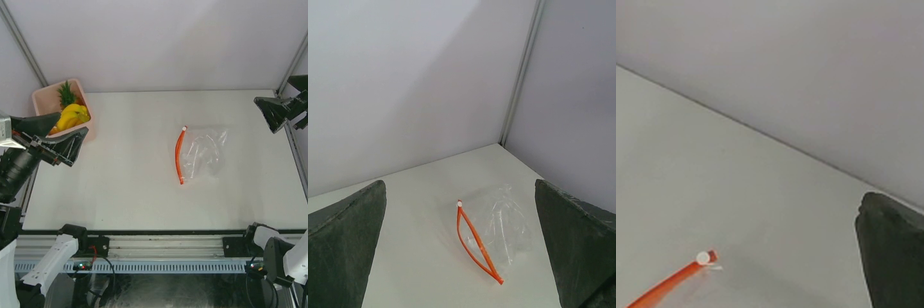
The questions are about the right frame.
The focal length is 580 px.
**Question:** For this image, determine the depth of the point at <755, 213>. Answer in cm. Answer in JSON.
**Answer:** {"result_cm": 86.0}

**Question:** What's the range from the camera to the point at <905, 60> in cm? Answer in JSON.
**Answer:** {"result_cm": 78.0}

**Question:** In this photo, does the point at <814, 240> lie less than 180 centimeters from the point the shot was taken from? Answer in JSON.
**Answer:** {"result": true}

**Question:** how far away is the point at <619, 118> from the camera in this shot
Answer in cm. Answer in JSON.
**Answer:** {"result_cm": 95.7}

